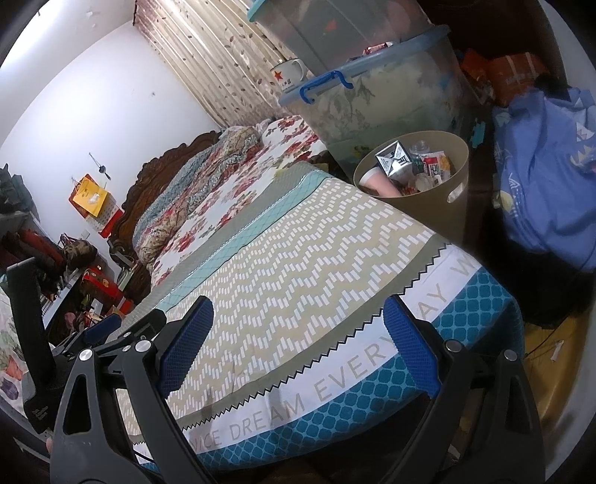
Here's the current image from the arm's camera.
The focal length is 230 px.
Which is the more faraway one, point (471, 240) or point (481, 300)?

point (471, 240)

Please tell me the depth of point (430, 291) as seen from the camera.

roughly 0.177 metres

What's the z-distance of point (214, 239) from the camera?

roughly 0.612 metres

